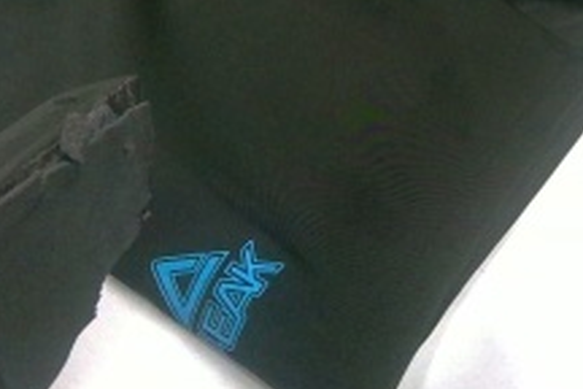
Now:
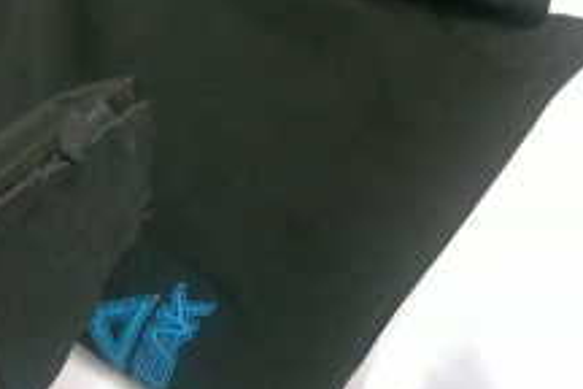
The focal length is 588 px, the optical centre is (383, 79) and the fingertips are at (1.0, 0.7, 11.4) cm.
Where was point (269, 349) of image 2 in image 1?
[339, 312]
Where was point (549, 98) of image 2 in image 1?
out of view
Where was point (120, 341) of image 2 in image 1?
[187, 296]
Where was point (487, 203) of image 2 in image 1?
[556, 182]
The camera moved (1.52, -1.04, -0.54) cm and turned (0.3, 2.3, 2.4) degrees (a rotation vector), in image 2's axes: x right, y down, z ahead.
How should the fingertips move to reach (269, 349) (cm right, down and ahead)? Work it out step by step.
In image 1: (339, 312)
Lens distortion: small
Corrected for the turn = (339, 312) rotated by (-0.3, -2.3, -2.4) degrees = (325, 319)
Disparity in x = 325 - 269 = 56 px
Pixels from centre = 325 - 383 = -58 px
Depth = (focal length · move right - pixels from centre · move ahead) / disparity = (588 · 1.52 - (-58) · (-0.54)) / 56 = (893.76 - 31.32) / 56 = 862.44 / 56 = 15.4 cm
Right of the camera = (x - centre x) · depth / focal length = (269 - 383) · 15.4 / 588 = -3.0 cm
Down from the camera = (y - centre y) · depth / focal length = (349 - 79) · 15.4 / 588 = 7.1 cm
From the fingertips = (right, down, depth) - fingertips = (-3.0, 7.1, 15.4) - (1.0, 0.7, 11.4) = (-4.0, 6.4, 4.0) cm
Between the fingers? no
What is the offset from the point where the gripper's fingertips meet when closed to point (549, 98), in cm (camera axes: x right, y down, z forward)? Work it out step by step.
In image 1: out of view, so can't triangulate
Depth ≈ 23.4 cm
Right of the camera = (x - centre x) · depth / focal length = (549 - 383) · 23.4 / 588 = 6.6 cm
Down from the camera = (y - centre y) · depth / focal length = (98 - 79) · 23.4 / 588 = 0.8 cm
From the fingertips = (right, down, depth) - fingertips = (6.6, 0.8, 23.4) - (1.0, 0.7, 11.4) = (5.6, 0.1, 12.0) cm
Between the fingers? no
